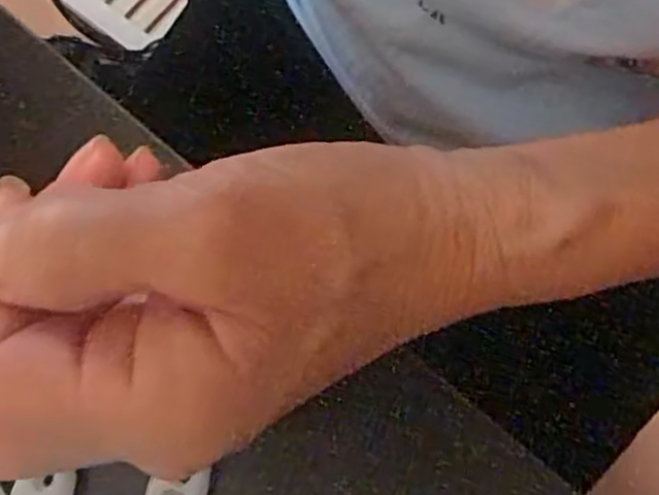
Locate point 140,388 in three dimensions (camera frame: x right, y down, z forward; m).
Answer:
(-0.034, 0.025, 0.145)

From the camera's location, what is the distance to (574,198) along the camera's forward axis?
0.157 m

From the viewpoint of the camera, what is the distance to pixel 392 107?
0.311 m

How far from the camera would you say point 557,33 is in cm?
21.7

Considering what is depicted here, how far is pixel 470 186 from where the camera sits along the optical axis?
0.157 meters

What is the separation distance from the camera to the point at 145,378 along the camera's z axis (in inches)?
5.71

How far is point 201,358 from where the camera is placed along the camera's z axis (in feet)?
0.471

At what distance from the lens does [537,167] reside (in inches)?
6.36

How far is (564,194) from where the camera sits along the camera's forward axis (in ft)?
0.515

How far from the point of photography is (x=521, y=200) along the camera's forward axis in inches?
6.16
